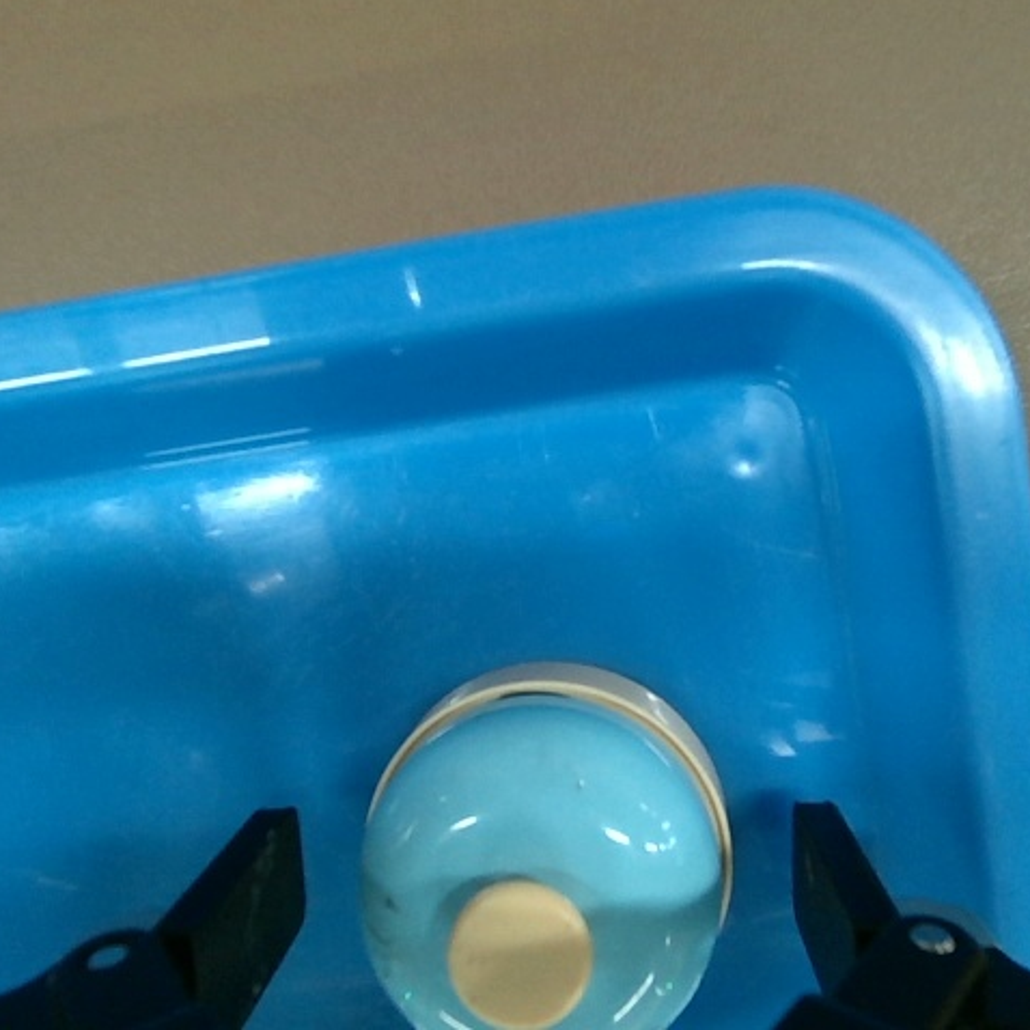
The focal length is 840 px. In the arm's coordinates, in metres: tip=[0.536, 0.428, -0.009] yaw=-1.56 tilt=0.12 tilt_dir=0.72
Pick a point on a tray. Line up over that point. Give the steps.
Tray: at (690, 447)
Going straight down, the gripper lands at: (547, 819)
Error right in the image ≈ 0.029 m
Error up in the image ≈ 0.072 m
Image right, in the arm's axes = (cos(yaw), sin(yaw)) = (cos(-1.56), sin(-1.56)) = (0.011, -1.000)
Image up, in the arm's axes = (-sin(yaw), cos(yaw)) = (1.000, 0.011)
Move = error right · image right + error up · image up = 0.029 · (0.011, -1.000) + 0.072 · (1.000, 0.011) = (0.072, -0.028) m
Target = tip + move = (0.536, 0.428) + (0.072, -0.028) = (0.608, 0.400) m
Distance to move = √(0.072² + (-0.028)²) = 0.077 m
Lined up before moving (within 0.02 m)? 0.077 ≥ 0.02, so no
